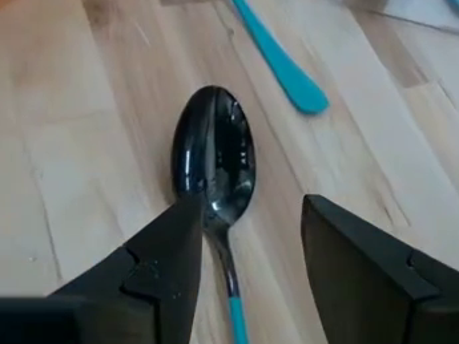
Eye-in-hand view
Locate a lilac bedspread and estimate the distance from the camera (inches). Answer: can't see any lilac bedspread
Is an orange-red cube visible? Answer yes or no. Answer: no
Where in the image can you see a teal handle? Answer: column 241, row 339
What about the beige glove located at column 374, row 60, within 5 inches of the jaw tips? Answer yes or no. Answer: beige glove not found
